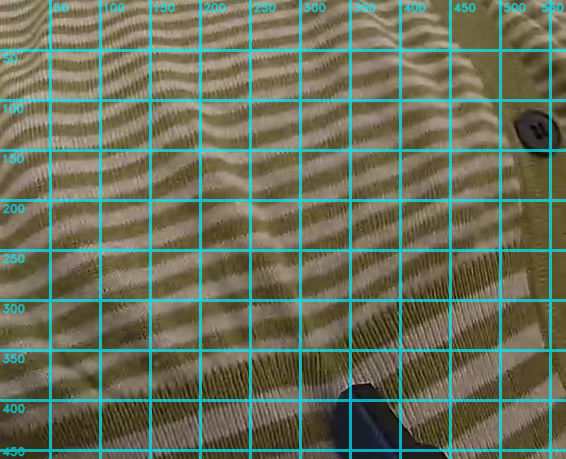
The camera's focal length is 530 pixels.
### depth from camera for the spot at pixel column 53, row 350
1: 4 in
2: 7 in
1

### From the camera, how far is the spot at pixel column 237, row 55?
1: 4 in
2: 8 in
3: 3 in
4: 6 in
4

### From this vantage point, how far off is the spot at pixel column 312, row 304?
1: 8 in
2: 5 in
2

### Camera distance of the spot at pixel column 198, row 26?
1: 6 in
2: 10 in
1

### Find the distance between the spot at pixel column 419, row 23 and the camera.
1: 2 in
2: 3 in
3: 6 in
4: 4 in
3

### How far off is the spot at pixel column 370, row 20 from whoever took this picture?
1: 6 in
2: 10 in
1

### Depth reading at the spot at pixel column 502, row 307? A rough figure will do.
5 in

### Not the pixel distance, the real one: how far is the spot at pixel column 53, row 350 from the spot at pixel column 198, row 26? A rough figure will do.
4 in

